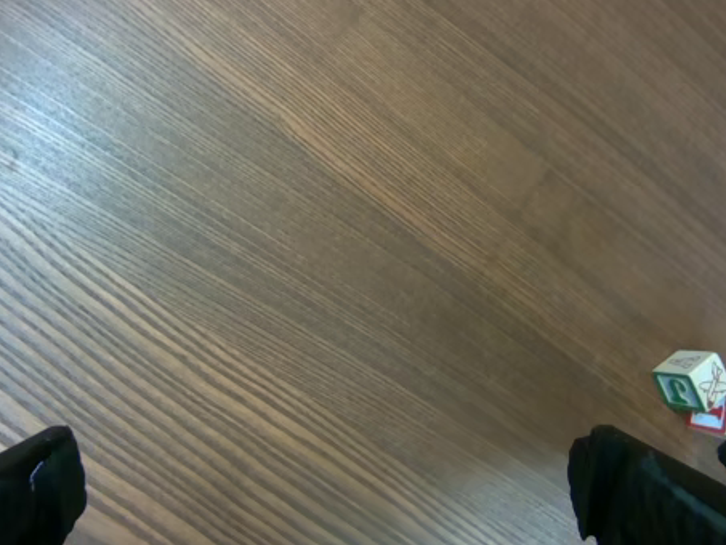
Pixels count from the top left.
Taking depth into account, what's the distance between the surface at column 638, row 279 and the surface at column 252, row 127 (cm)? 29.2
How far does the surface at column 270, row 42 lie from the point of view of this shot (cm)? 31.0
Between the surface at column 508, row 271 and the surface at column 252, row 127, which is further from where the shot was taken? surface at column 508, row 271
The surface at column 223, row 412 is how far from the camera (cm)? 28.0
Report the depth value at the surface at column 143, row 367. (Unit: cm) 26.8
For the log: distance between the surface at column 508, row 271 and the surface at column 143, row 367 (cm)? 23.3
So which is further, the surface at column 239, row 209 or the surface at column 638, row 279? surface at column 638, row 279
